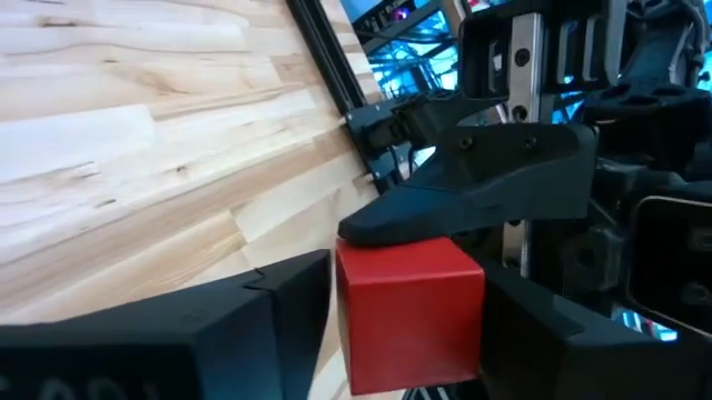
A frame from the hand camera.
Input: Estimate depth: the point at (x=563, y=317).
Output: That's 65 millimetres.
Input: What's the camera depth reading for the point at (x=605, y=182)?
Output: 136 millimetres or so.
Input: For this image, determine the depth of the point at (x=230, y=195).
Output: I'd estimate 413 millimetres.
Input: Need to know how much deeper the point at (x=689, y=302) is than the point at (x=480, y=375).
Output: Just about 28 millimetres.
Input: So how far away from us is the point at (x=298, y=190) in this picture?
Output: 502 millimetres, roughly.
